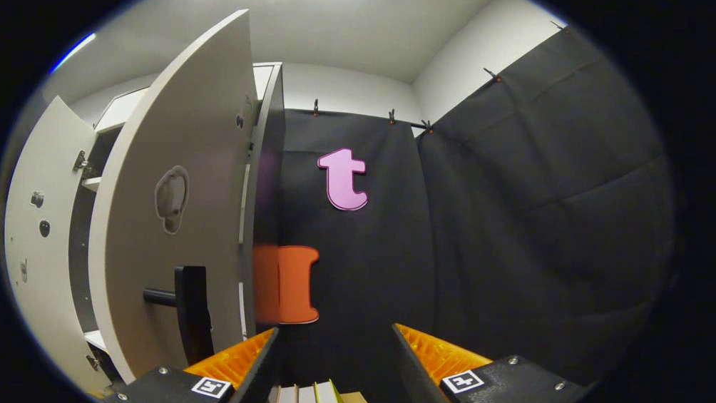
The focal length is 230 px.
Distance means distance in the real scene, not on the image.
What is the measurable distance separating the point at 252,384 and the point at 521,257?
74.1cm

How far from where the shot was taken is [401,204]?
942 mm

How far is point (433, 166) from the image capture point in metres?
1.026

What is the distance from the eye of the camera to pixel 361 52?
5.415 ft

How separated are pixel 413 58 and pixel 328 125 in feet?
4.878

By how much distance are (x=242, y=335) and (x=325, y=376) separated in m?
0.641

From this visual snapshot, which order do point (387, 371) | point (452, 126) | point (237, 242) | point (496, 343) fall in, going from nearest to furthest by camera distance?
1. point (237, 242)
2. point (496, 343)
3. point (387, 371)
4. point (452, 126)

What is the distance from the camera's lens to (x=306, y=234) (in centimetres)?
79.8

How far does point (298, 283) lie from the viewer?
28.59 inches

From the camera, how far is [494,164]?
0.703 meters

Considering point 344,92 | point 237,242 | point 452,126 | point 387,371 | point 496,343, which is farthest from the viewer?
point 344,92

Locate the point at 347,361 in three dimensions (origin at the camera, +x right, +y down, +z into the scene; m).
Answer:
(-0.018, 0.675, 0.655)

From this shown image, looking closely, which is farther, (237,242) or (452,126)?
(452,126)

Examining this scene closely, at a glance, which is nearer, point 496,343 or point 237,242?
point 237,242

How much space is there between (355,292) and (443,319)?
1.262ft

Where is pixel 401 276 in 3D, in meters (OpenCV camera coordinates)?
(0.172, 0.321, 0.820)

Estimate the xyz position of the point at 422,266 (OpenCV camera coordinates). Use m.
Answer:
(0.264, 0.287, 0.851)

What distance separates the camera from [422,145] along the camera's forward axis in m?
1.125

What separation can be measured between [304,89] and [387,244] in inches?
56.91

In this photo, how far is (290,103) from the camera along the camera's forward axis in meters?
1.433

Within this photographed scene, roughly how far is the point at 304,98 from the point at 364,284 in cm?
146.4

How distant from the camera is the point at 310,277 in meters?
0.751
